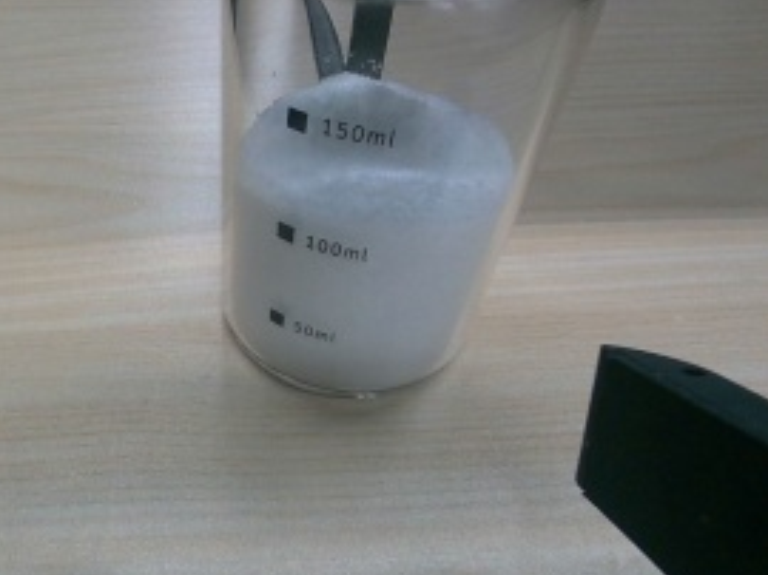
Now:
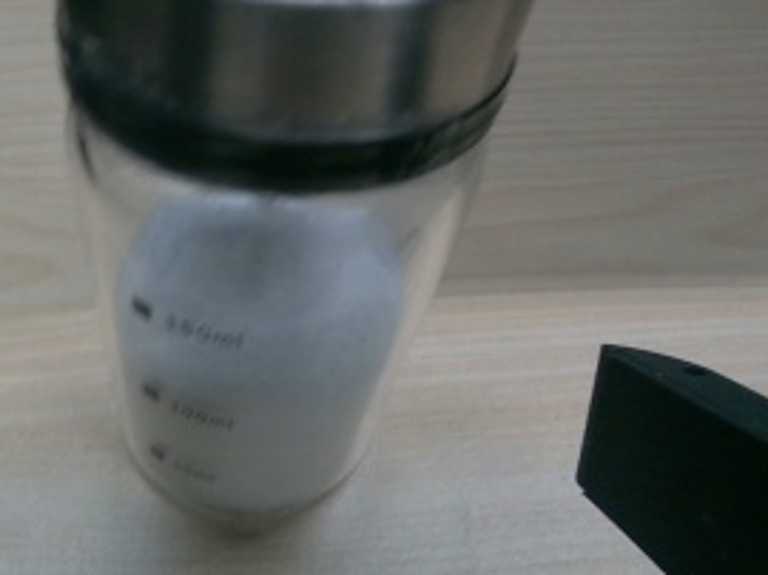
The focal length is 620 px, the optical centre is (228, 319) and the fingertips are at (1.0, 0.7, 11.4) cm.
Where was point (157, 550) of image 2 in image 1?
[268, 426]
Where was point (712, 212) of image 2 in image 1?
out of view
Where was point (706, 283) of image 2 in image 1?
out of view
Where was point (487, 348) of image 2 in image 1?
[570, 266]
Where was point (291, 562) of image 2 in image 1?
[397, 435]
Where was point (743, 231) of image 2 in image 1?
out of view
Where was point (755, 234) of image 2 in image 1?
out of view
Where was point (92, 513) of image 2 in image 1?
[200, 396]
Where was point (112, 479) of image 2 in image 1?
[218, 368]
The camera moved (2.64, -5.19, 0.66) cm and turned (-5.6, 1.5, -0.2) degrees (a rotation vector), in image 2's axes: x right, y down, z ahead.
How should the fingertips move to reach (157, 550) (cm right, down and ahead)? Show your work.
In image 1: (268, 426)
Lens distortion: small
With the camera's turn undone = (268, 426) rotated by (5.6, -1.5, 0.2) degrees = (251, 364)
Parallax in y = 364 - 550 = -186 px
Pixels from centre = 364 - 319 = 45 px
Depth = (focal length * move down - pixels from centre * move ahead) / parallax = (620 * (-5.19) - 45 * 0.66) / (-186) = (-3217.8 - 29.7) / (-186) = -3247.5 / (-186) = 17.5 cm
Right of the camera = (x - centre x) * depth / focal length = (157 - 228) * 17.5 / 620 = -2.0 cm
Down from the camera = (y - centre y) * depth / focal length = (550 - 319) * 17.5 / 620 = 6.5 cm
Offset = (right, down, depth) - fingertips = (-2.0, 6.5, 17.5) - (1.0, 0.7, 11.4) = (-3.0, 5.8, 6.1) cm
Between the fingers? no
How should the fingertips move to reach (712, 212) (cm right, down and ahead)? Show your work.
In image 1: out of view, so can't triangulate
Depth by eye: about 25.3 cm
Right of the camera: about 20.0 cm
Down from the camera: about -4.4 cm
Offset = (right, down, depth) - fingertips = (20.0, -4.4, 25.3) - (1.0, 0.7, 11.4) = (19.0, -5.1, 13.9) cm
Between the fingers? no
